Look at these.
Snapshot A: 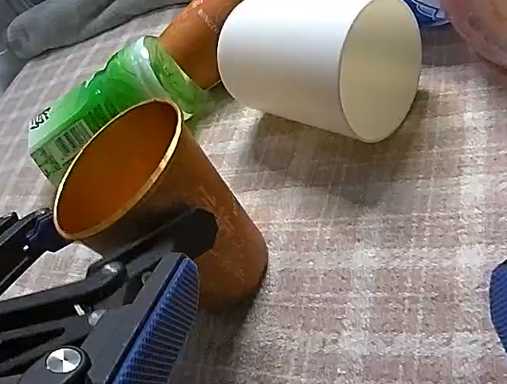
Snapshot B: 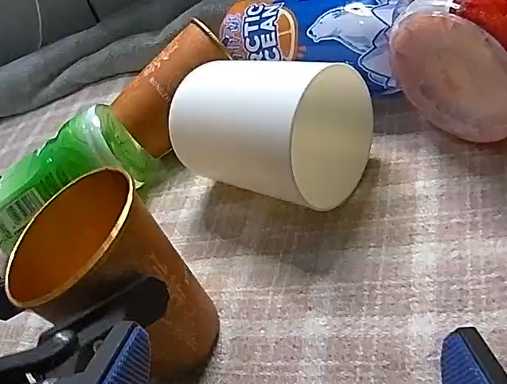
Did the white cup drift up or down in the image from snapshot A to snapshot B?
down
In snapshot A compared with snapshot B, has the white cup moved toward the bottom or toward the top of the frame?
toward the top
